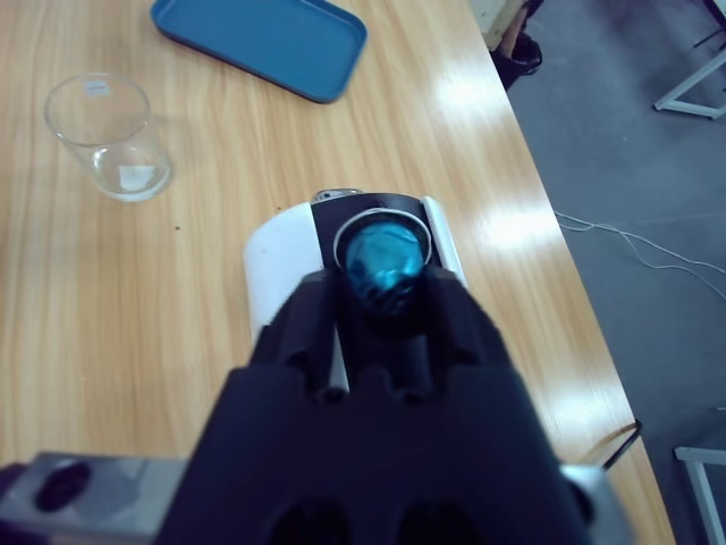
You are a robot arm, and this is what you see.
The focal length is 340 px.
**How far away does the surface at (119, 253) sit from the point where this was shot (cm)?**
30.3

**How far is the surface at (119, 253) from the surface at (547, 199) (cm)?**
51.6

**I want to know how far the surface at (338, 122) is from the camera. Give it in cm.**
41.5

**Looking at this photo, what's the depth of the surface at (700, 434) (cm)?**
142.5

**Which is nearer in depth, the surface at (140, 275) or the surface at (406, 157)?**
surface at (140, 275)

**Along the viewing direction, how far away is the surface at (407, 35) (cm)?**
49.9

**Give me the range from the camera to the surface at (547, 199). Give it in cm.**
47.7

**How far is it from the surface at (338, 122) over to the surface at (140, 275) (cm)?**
28.0

